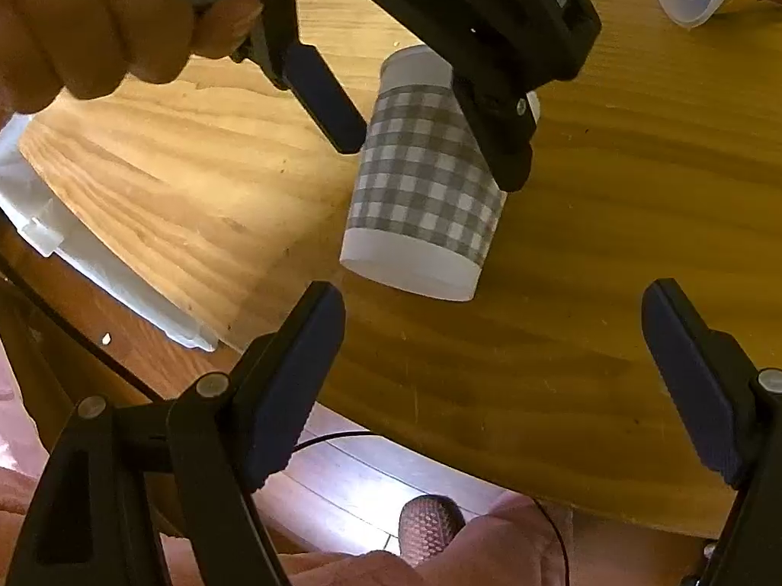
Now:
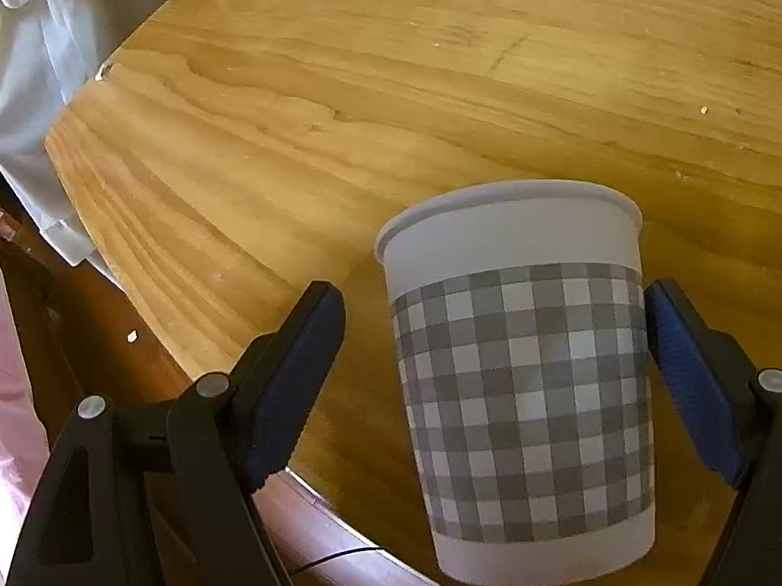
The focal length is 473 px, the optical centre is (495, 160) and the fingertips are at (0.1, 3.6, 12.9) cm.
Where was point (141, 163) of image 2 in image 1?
[114, 153]
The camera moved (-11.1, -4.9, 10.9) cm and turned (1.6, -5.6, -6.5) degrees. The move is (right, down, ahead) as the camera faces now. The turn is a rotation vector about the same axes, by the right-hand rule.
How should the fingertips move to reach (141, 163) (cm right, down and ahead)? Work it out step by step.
Same point in image 1: (114, 153)
Lens distortion: too large to triangulate
Depth: about 23.6 cm
Right of the camera: about -22.3 cm
Down from the camera: about 0.2 cm
Offset = (right, down, depth) - fingertips = (-22.3, 0.2, 23.6) - (0.1, 3.6, 12.9) = (-22.4, -3.4, 10.7) cm
Between the fingers? no
